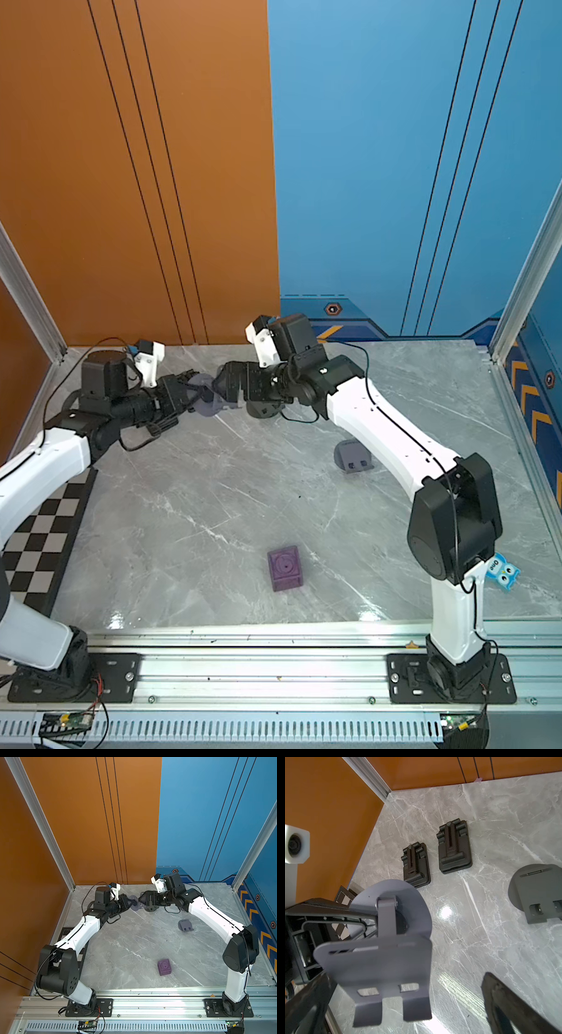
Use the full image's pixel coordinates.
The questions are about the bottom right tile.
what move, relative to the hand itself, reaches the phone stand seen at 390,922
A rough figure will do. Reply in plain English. Roughly 0.01 m left, 0.00 m up and 0.05 m forward.
